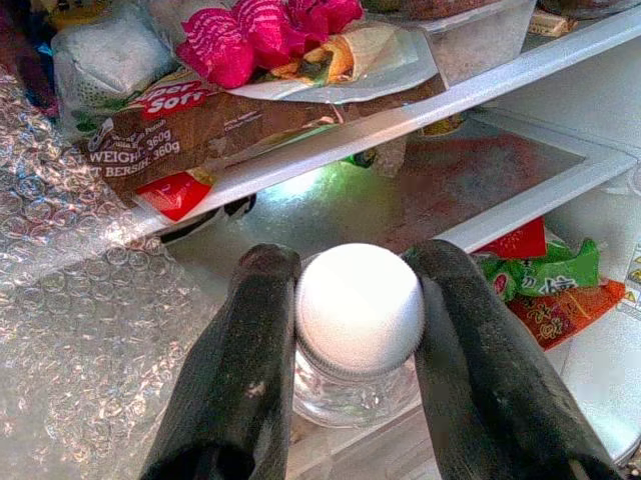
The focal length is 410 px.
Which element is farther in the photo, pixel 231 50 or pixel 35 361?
pixel 231 50

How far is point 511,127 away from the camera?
1.845 feet

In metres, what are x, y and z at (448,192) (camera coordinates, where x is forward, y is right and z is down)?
(0.482, 0.146, -0.057)

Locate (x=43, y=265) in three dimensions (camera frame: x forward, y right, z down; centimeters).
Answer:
(16.4, -11.5, 1.0)

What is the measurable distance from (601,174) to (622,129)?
6.4 cm

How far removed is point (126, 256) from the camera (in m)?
0.189

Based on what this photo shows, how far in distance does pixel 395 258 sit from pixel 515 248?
1.459 ft

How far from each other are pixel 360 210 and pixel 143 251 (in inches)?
13.15

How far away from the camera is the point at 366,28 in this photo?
0.744ft

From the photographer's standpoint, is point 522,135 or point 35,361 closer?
point 35,361

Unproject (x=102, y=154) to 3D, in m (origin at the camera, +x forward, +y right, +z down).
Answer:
(0.212, -0.118, -0.046)

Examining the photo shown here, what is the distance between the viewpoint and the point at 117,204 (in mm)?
196

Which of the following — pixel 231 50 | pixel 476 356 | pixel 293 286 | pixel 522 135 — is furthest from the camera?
pixel 522 135

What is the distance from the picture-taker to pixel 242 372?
58mm

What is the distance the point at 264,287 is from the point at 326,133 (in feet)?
0.631

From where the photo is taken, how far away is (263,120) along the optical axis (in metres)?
0.207

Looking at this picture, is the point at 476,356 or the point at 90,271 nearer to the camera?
the point at 476,356

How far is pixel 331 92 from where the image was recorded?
0.212 m

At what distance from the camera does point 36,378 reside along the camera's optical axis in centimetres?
15.7

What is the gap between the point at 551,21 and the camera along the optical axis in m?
0.326

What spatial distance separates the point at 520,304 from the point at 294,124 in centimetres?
45.0

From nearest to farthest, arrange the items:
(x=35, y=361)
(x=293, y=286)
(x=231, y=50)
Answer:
(x=293, y=286) < (x=35, y=361) < (x=231, y=50)
